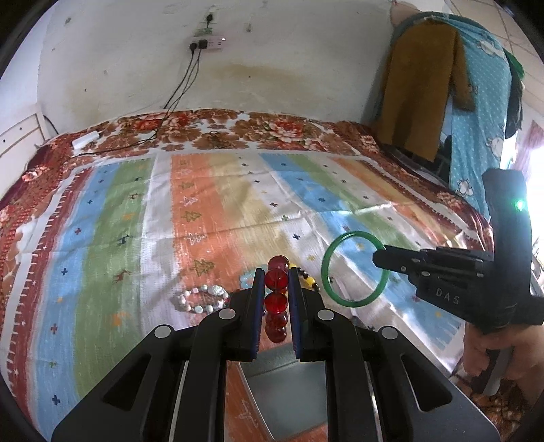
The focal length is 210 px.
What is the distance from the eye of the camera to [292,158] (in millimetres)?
781

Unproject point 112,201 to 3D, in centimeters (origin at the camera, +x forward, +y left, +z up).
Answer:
(39.1, 39.4, 5.5)

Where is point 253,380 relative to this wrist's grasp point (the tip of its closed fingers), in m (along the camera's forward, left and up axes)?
(0.062, 0.025, -0.146)

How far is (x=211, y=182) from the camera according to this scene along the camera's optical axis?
20.91 inches

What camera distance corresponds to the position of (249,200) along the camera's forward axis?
492 mm

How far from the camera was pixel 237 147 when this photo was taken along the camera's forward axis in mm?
776

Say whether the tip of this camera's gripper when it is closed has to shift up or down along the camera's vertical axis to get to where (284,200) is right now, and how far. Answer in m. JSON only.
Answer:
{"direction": "up", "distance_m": 0.096}

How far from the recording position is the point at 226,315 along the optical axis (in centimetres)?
7.2

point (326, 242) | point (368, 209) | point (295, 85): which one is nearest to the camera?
point (326, 242)

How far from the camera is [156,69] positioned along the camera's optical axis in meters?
0.654

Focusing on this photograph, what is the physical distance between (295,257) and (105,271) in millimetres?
341

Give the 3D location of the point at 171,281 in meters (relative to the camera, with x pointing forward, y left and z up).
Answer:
(0.283, 0.158, -0.086)

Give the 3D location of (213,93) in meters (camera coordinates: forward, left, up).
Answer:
(0.864, 0.312, 0.657)

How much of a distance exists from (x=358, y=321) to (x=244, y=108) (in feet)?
3.543

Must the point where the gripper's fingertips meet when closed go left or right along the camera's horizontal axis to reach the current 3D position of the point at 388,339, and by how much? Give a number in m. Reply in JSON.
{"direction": "right", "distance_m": 0.039}

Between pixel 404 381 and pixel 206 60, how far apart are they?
3.746 feet

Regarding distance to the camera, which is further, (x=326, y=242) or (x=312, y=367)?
(x=326, y=242)

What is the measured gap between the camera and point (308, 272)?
1.158 ft

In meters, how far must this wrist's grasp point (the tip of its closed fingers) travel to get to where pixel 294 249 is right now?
0.265

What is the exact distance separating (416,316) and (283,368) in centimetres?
24.3

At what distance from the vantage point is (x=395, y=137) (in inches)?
41.86

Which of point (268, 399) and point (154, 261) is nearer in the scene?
point (268, 399)

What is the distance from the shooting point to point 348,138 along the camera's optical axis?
3.663 ft

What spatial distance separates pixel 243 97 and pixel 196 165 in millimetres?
600

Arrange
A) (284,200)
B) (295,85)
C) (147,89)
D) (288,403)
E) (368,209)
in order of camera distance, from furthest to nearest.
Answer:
(295,85) > (147,89) > (368,209) > (284,200) > (288,403)

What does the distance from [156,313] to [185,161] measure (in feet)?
1.646

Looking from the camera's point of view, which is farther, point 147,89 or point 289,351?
point 147,89
